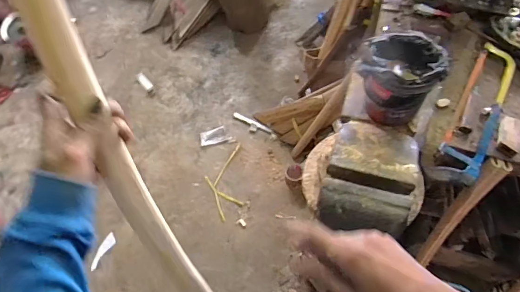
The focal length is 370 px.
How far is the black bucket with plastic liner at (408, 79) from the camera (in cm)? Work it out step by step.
Edges: (402, 31), (402, 126)
Physical size ~ 17.3 cm
Size in the image = 126 - 31 = 95 px
Depth = focal length * physical size / size in the image = 370 * 17.3 / 95 = 67.4 cm
